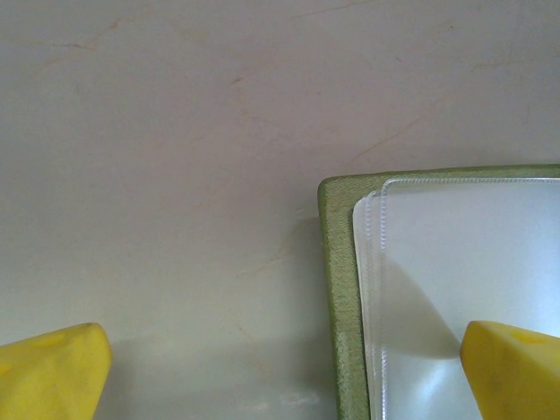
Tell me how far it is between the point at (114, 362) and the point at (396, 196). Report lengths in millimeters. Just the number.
104
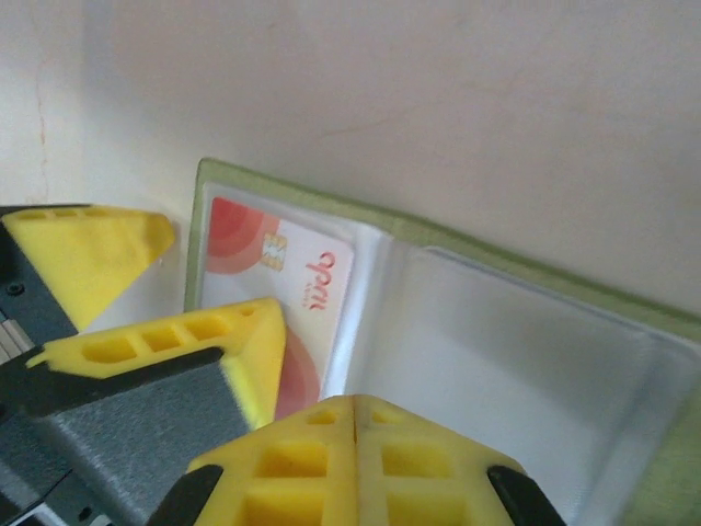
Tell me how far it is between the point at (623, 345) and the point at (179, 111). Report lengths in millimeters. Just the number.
190
